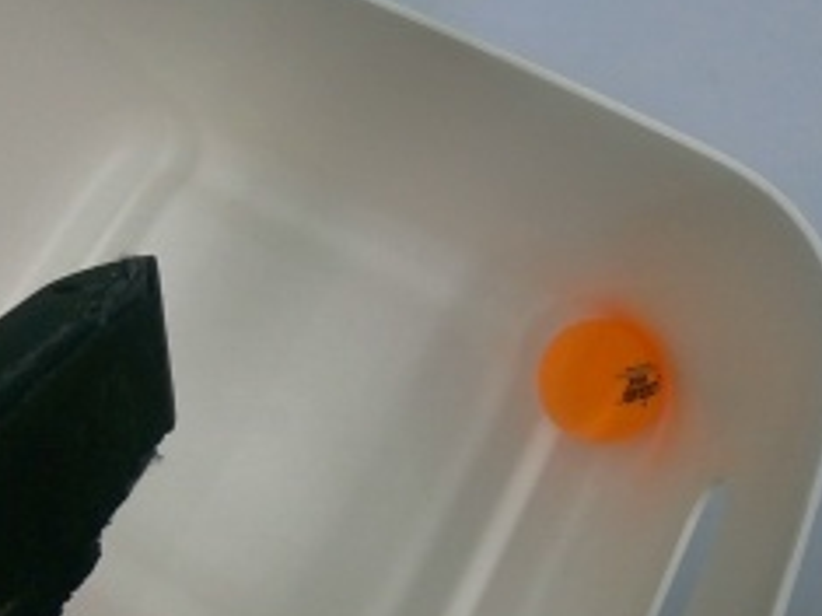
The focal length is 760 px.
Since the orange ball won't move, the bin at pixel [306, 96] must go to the right in the image to meet it.
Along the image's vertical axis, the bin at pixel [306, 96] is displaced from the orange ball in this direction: up.
